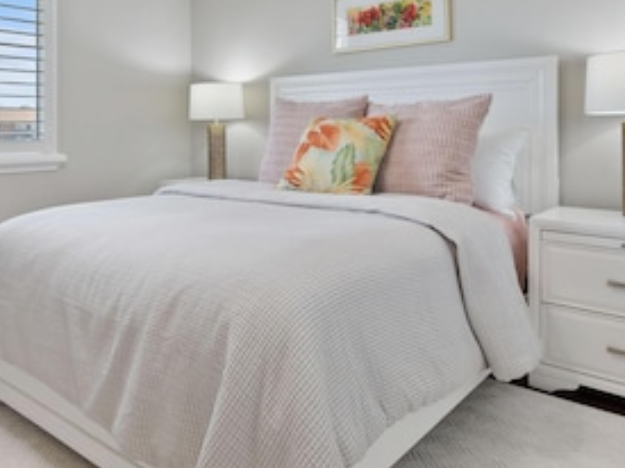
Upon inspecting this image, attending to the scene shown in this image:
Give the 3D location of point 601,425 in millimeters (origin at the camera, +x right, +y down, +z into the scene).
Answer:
(962, 635, 2488)

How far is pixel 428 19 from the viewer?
132 inches

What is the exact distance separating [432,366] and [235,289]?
26.7 inches

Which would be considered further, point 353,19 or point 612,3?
point 353,19

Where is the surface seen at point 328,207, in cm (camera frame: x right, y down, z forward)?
(4, -12, 246)

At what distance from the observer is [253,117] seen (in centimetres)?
412

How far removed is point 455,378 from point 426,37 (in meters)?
2.01

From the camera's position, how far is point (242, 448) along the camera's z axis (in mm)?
1407

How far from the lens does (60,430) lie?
195 centimetres

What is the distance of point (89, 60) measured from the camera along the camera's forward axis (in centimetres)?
362

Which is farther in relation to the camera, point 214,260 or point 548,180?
point 548,180

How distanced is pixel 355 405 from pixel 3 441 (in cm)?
128

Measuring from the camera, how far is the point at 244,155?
4.24 metres

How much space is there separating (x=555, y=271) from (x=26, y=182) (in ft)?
8.95

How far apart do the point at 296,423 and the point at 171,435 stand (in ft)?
1.22

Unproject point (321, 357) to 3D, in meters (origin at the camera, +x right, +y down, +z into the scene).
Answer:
(0.00, 0.26, 1.45)

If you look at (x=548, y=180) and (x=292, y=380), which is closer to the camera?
(x=292, y=380)

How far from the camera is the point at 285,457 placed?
135 cm

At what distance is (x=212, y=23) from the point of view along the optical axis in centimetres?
420

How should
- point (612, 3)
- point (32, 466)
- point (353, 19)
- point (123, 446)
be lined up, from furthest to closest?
1. point (353, 19)
2. point (612, 3)
3. point (32, 466)
4. point (123, 446)

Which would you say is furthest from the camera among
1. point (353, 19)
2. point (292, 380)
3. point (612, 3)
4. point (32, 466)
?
point (353, 19)

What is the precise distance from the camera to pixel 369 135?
9.23 feet

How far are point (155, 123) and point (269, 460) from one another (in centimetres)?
322
